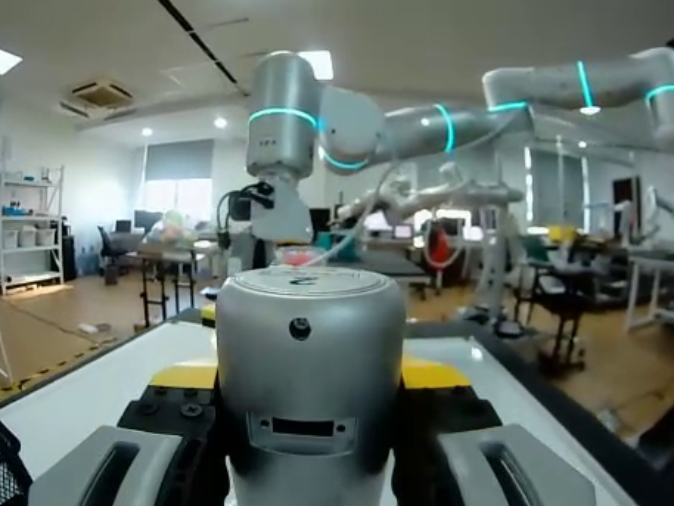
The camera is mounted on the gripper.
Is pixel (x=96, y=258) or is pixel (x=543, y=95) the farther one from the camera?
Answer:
pixel (x=96, y=258)
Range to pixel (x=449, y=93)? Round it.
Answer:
about 11ft
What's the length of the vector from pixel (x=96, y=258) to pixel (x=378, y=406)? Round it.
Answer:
about 19ft
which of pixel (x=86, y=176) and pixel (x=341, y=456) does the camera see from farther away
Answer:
pixel (x=86, y=176)
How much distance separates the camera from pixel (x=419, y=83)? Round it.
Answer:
about 10ft
